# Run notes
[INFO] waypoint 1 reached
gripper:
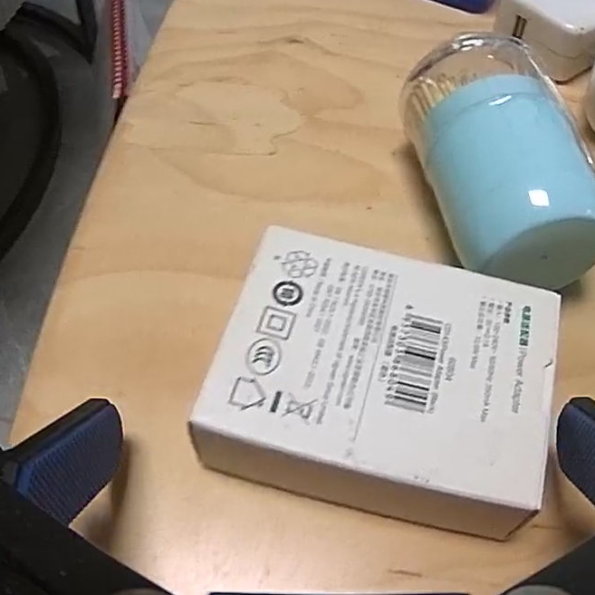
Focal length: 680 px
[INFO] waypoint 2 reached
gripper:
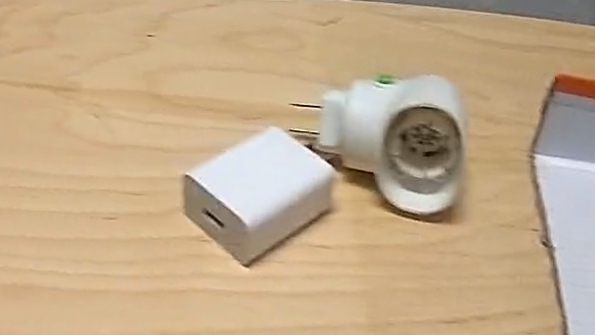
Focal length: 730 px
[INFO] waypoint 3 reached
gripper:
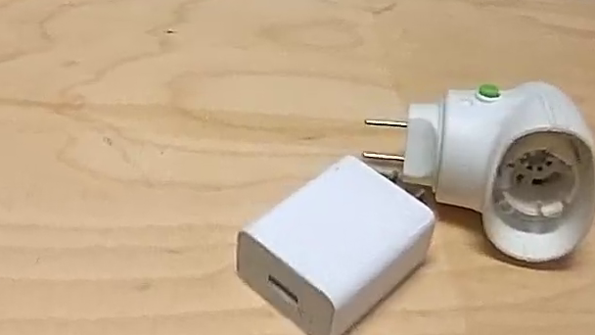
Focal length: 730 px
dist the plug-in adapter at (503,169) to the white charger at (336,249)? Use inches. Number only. 2.5
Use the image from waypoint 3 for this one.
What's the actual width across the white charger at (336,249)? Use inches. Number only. 2.2
